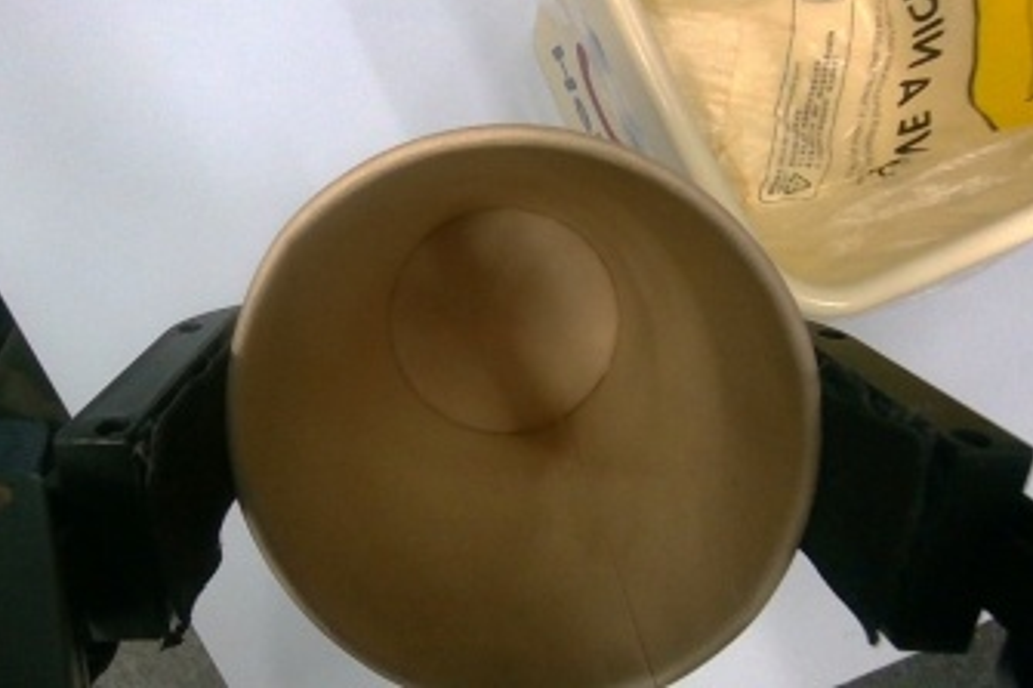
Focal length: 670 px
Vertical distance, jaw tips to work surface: 21.7 centimeters.
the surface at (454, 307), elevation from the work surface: 16.8 centimeters.
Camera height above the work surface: 32.8 centimeters.
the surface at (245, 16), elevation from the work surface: 0.0 centimeters.
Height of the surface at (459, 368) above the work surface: 16.6 centimeters.
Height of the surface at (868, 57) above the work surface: 1.7 centimeters.
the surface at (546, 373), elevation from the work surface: 16.7 centimeters.
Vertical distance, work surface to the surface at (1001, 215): 14.5 centimeters.
